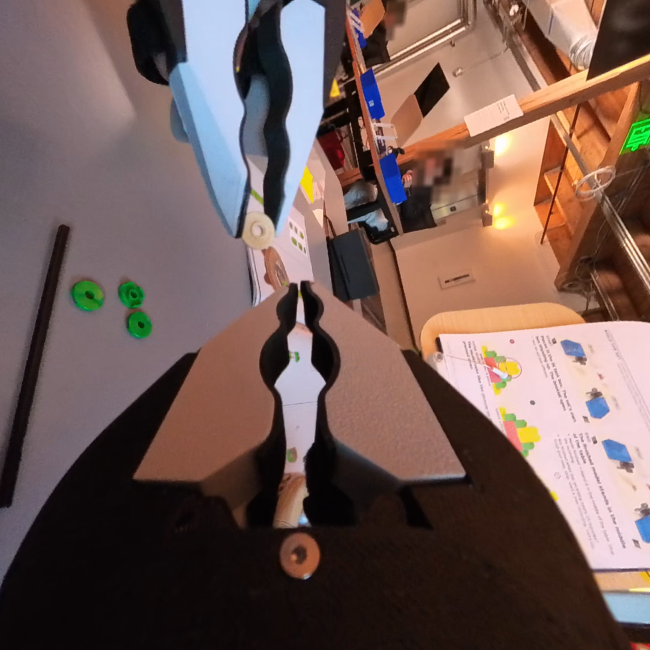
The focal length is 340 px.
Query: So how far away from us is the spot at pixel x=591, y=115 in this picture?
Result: From where the picture was taken, the spot at pixel x=591, y=115 is about 4858 mm away.
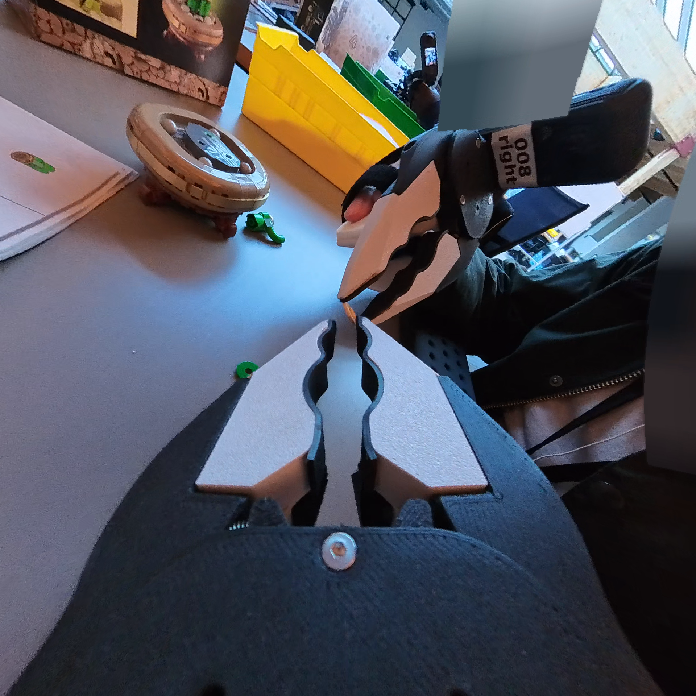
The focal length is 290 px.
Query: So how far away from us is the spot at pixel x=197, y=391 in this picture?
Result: From where the picture was taken, the spot at pixel x=197, y=391 is about 170 mm away.
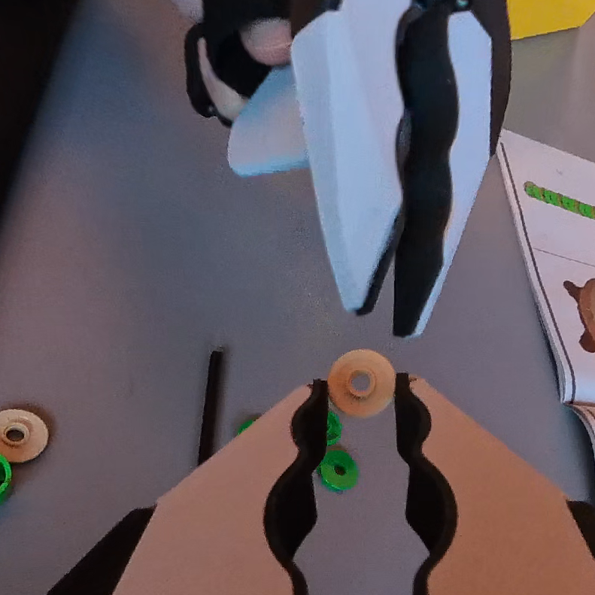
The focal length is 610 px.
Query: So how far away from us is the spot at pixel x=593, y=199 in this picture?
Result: From where the picture was taken, the spot at pixel x=593, y=199 is about 407 mm away.
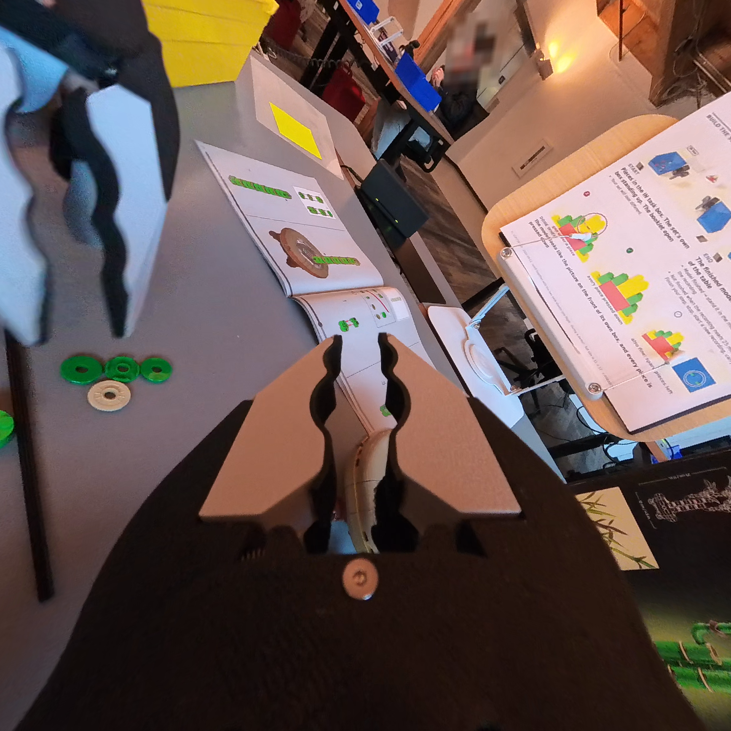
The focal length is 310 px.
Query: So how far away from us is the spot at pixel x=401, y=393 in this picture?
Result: From where the picture was taken, the spot at pixel x=401, y=393 is about 99 mm away.
